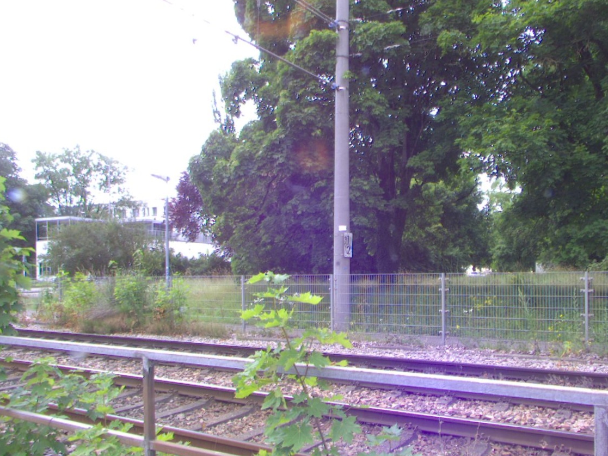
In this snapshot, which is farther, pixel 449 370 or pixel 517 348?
pixel 517 348

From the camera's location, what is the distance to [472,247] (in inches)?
2026

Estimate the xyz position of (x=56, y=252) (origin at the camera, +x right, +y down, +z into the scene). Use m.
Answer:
(-12.04, 1.19, 27.29)

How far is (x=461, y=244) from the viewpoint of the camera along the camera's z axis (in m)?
45.7

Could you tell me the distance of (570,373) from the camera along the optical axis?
7.52m

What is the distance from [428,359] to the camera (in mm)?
8997

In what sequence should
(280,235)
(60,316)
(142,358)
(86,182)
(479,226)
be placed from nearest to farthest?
(142,358) → (60,316) → (280,235) → (479,226) → (86,182)

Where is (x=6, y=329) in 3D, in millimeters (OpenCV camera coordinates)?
(-1957, 654, 3669)

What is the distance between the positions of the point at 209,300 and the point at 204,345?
8.39m

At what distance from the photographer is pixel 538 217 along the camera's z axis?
13.9 meters

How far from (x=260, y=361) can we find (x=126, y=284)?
20.8ft

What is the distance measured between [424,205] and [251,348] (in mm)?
17424

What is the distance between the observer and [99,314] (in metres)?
14.7

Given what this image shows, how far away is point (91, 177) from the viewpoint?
3252 inches

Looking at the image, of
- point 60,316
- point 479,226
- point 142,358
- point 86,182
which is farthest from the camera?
point 86,182

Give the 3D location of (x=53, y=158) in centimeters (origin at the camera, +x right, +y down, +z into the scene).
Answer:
(-3350, -876, 7599)

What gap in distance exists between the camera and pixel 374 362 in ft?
28.1

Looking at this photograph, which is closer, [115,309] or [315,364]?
[315,364]

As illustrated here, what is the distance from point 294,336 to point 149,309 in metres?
4.87

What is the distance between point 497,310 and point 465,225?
35.2m

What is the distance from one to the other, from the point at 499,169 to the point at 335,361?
6001mm

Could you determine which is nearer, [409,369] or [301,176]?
[409,369]

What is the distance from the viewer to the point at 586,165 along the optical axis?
11.5m
